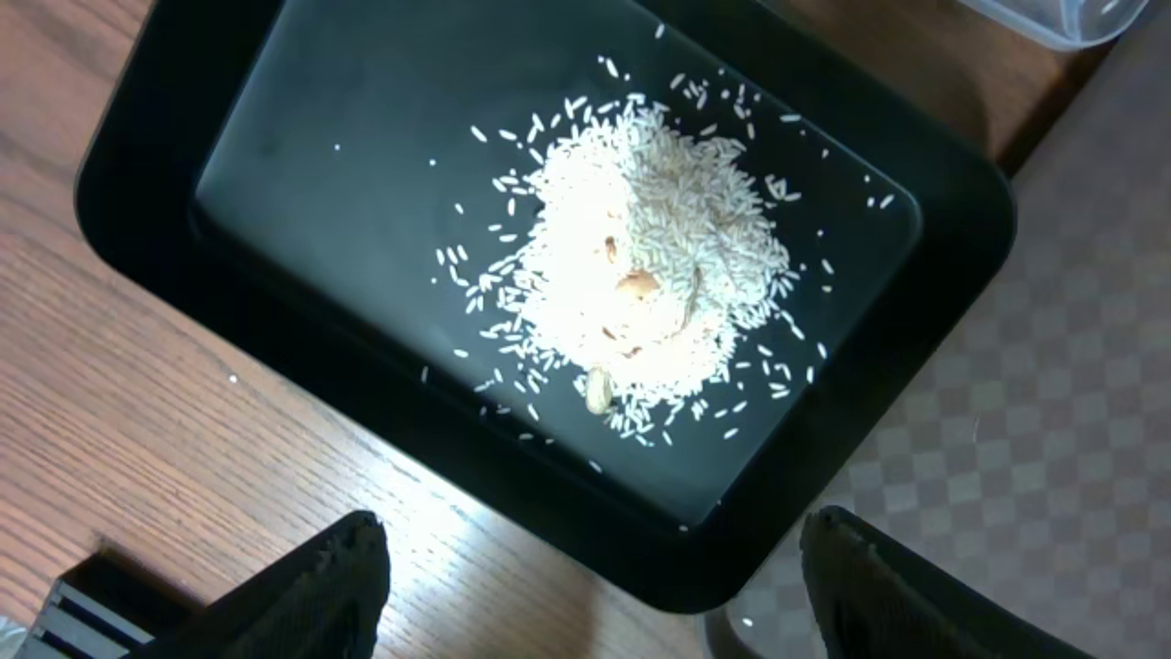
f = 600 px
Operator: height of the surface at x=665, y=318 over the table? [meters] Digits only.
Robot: 0.017
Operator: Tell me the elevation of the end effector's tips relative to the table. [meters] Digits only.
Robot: 0.147
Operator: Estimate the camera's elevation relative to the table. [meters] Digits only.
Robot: 0.234
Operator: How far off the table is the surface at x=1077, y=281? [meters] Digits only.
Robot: 0.000
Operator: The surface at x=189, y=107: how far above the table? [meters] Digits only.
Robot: 0.017
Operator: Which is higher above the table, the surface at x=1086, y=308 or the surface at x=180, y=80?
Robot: surface at x=180, y=80
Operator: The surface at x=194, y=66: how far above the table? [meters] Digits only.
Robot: 0.022
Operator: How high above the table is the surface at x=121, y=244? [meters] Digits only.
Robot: 0.030
